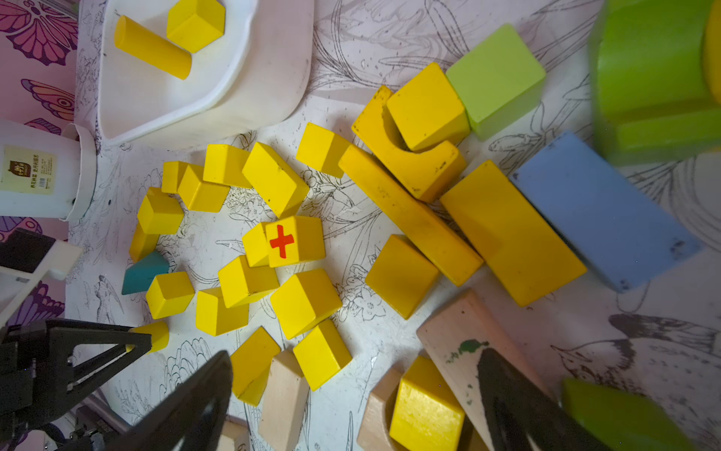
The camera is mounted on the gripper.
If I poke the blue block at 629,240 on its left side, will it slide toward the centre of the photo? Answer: No
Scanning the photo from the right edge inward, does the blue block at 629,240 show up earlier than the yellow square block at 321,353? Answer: Yes
